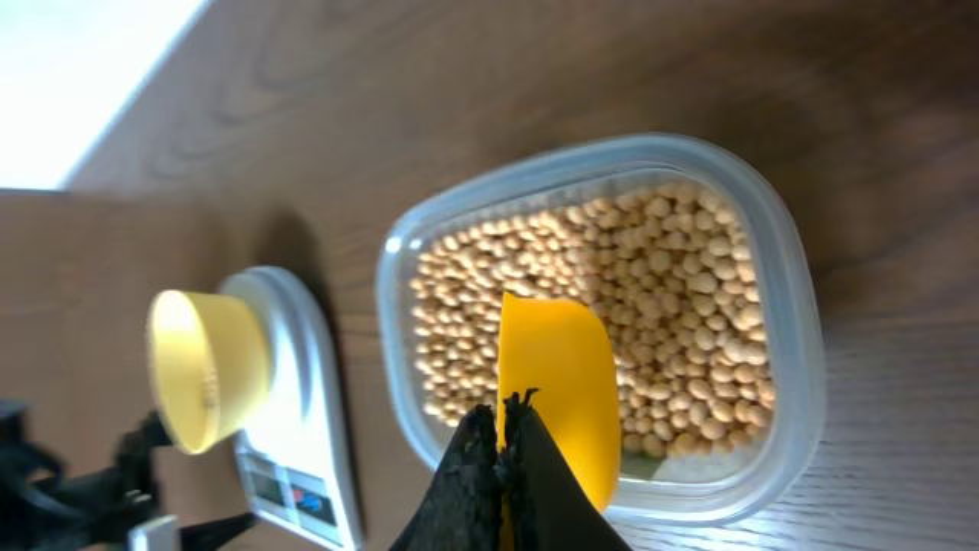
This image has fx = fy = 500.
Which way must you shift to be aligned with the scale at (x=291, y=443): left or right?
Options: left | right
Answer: left
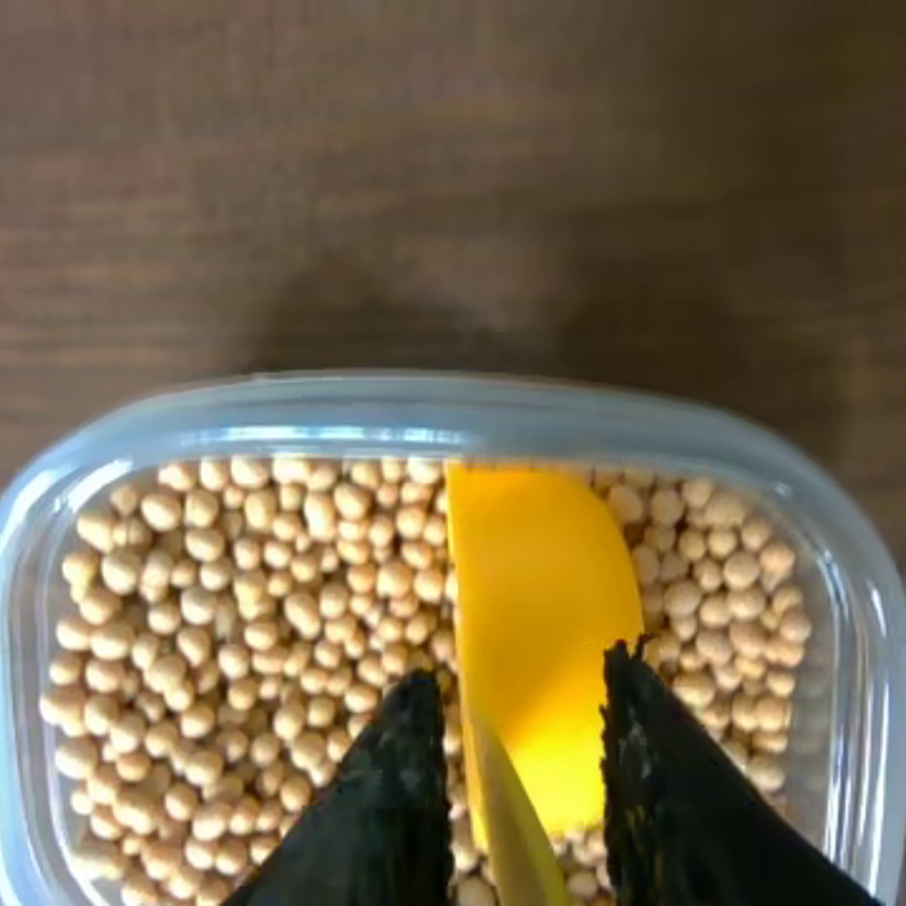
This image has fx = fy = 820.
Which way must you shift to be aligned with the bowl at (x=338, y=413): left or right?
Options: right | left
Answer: left
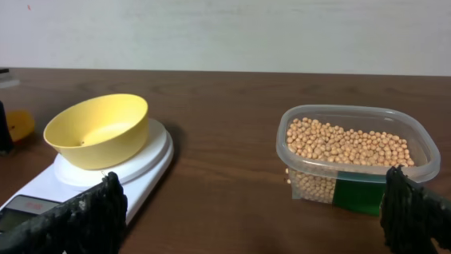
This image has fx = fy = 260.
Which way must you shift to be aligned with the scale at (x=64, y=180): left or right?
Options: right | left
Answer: left
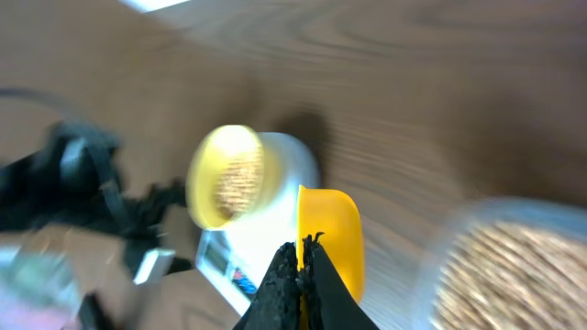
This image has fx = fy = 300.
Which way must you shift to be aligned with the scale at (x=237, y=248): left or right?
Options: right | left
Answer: left
